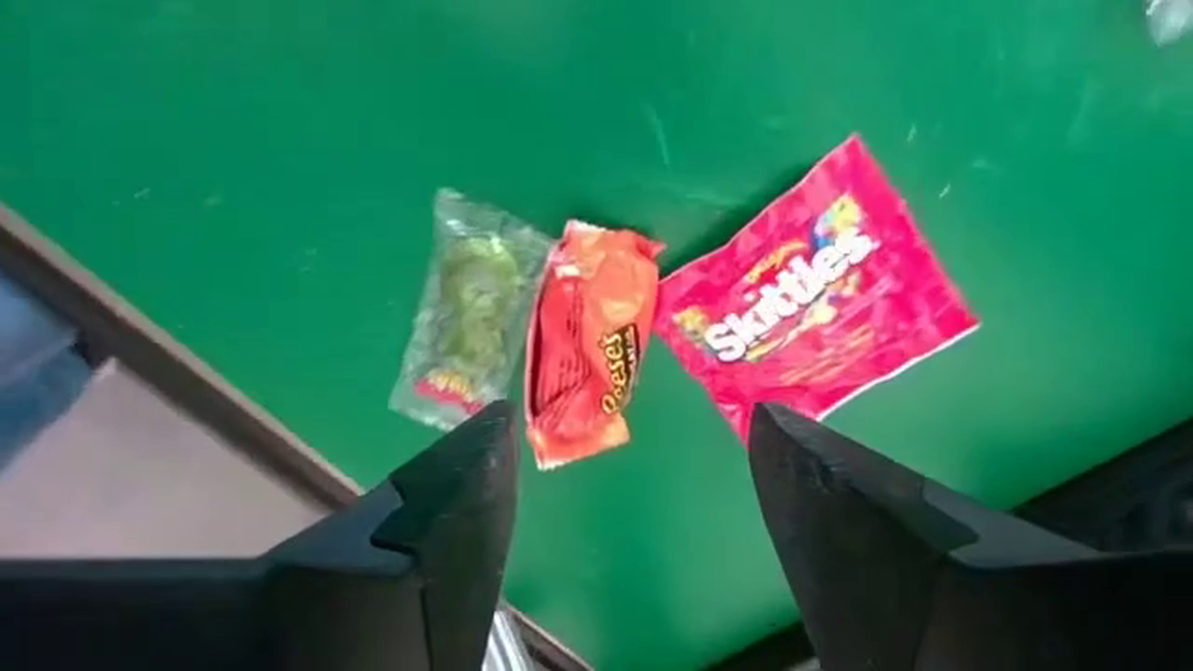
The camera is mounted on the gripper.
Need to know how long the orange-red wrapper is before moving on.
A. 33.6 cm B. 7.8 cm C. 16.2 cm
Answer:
B
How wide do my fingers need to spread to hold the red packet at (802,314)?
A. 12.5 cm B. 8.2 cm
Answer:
B
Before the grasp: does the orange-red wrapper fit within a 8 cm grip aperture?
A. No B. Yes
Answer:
B
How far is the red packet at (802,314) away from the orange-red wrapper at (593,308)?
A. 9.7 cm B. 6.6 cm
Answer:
B
